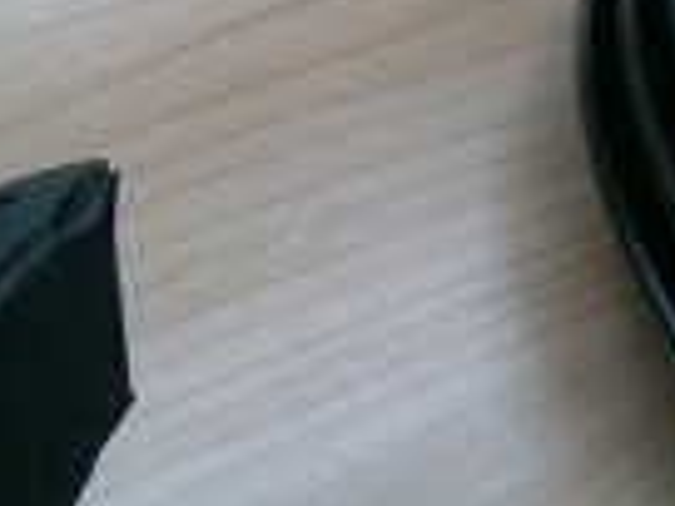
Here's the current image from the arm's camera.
Depth reading at the surface at [568, 141]?
I'd say 19.7 centimetres.
The surface at [32, 250] — depth?
Somewhere near 8.5 centimetres.
Judge whether the surface at [171, 37] lies more than 9.7 centimetres away from the camera.
yes
Estimate the camera's range to the surface at [270, 404].
Somewhere near 16.4 centimetres.
Checking: how far is the surface at [354, 305] from my camera right now?
Roughly 17.5 centimetres.
Tell me the distance between the camera and the surface at [67, 379].
I'd estimate 9.0 centimetres.
